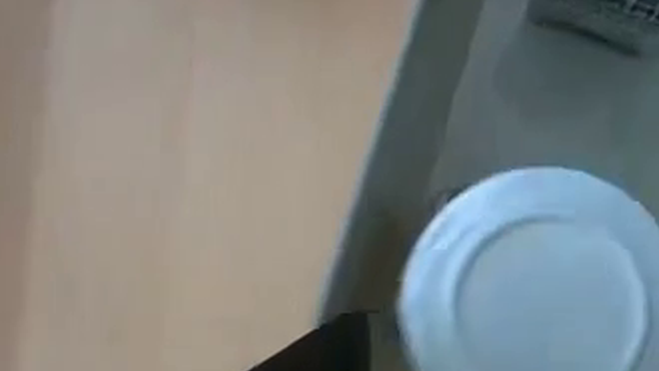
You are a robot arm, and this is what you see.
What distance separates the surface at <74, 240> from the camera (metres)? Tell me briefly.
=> The surface at <74, 240> is at a depth of 0.230 metres.
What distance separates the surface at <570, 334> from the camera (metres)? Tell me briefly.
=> The surface at <570, 334> is at a depth of 0.091 metres.
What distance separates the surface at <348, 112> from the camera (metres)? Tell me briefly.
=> The surface at <348, 112> is at a depth of 0.218 metres.
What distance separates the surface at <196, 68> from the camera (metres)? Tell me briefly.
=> The surface at <196, 68> is at a depth of 0.229 metres.
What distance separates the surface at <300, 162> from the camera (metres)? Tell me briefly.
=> The surface at <300, 162> is at a depth of 0.219 metres.
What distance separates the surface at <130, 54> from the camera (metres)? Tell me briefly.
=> The surface at <130, 54> is at a depth of 0.233 metres.
